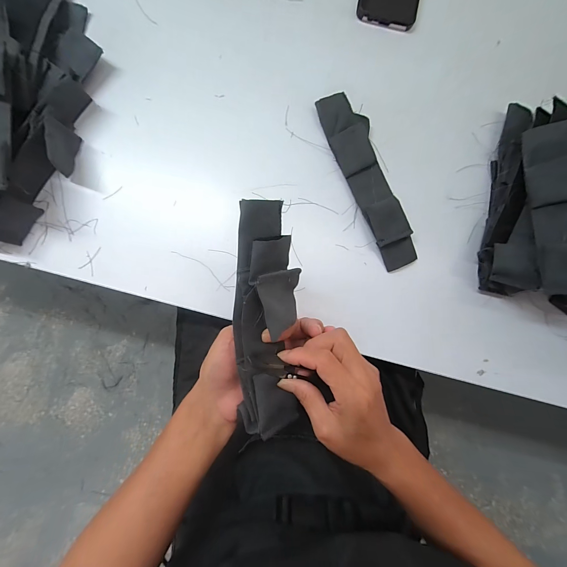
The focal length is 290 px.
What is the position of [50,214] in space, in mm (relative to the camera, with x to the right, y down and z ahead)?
(-283, -83, 347)

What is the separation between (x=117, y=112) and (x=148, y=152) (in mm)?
64

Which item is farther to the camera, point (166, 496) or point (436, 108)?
point (436, 108)

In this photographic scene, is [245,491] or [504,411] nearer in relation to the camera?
[245,491]

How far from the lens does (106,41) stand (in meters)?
0.35

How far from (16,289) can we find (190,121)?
1189 mm

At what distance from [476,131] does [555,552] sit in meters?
1.66

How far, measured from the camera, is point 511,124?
0.37 meters

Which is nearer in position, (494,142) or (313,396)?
(313,396)

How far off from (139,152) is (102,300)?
0.93 meters

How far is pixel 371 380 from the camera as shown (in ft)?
0.73

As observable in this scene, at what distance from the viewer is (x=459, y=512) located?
0.801 ft

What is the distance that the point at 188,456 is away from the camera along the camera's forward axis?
24.1cm

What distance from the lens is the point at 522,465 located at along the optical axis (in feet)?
3.61

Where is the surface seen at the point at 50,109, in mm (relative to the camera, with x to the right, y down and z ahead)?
(-257, -192, 315)

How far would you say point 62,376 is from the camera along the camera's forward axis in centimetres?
109.0

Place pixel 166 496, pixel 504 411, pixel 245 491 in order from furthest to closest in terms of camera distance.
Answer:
pixel 504 411, pixel 245 491, pixel 166 496

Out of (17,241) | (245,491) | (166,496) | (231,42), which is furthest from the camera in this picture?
(231,42)

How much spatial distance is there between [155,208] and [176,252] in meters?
0.06

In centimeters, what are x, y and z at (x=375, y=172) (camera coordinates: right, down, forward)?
(11.5, -13.8, 35.6)

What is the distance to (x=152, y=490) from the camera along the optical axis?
23.4 centimetres

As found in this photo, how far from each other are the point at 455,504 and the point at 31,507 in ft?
5.19

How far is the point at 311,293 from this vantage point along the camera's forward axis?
36.1 cm
